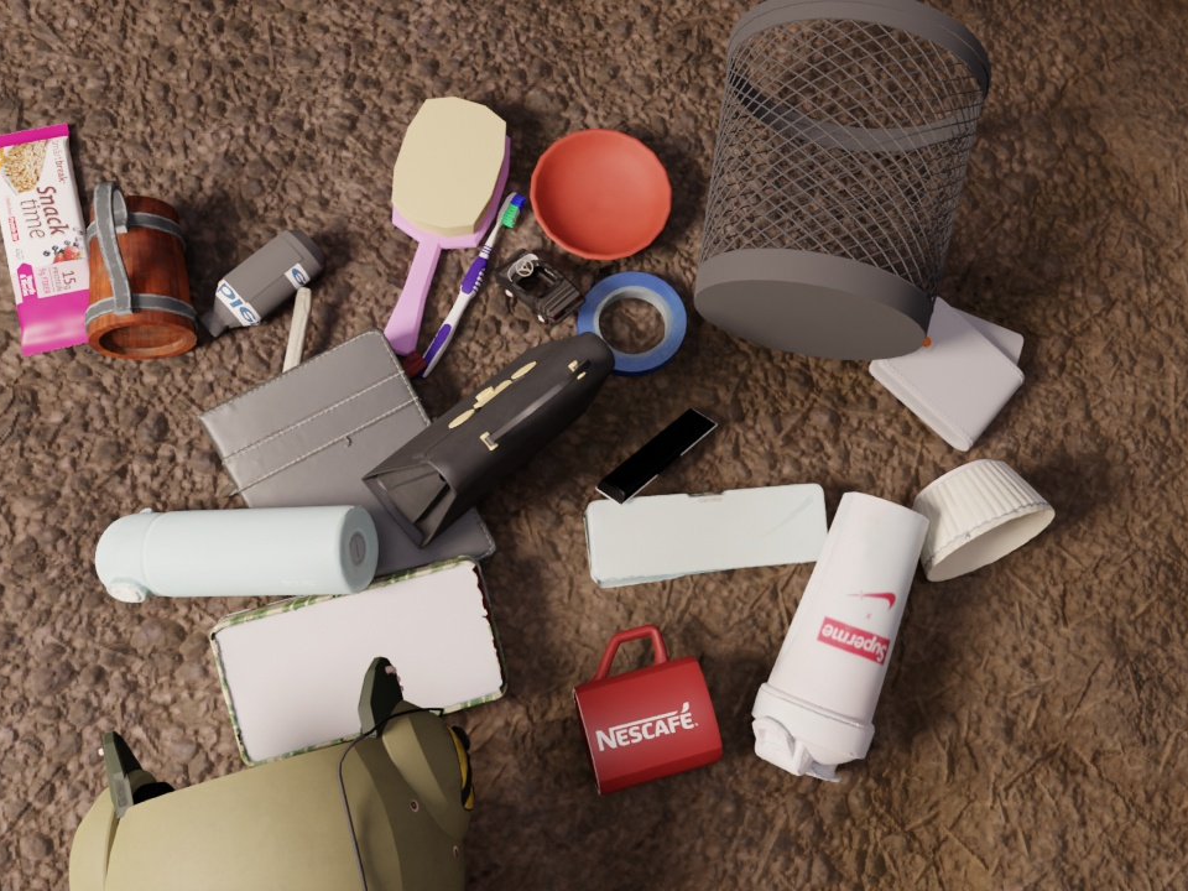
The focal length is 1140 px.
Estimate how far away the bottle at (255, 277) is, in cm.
93.6
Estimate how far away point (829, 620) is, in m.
0.84
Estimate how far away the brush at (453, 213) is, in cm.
96.7
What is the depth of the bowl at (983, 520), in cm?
93.7
